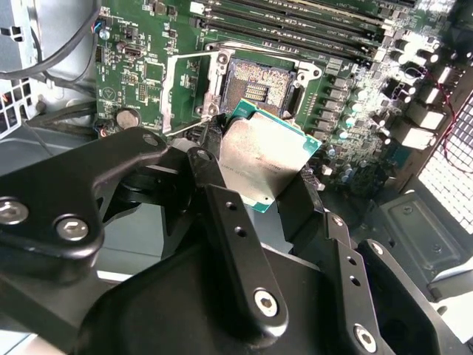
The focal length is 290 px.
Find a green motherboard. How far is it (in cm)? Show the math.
Location: (318, 63)
Edges: (97, 84), (413, 84)
Size in the image = 413 - 97 = 316 px
Actual size ≈ 28.3 cm
Depth = focal length × actual size / size in the image = 290 × 28.3 / 316 = 26.0 cm
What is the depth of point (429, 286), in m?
0.205
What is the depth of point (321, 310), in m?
0.077
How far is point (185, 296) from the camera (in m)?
0.065
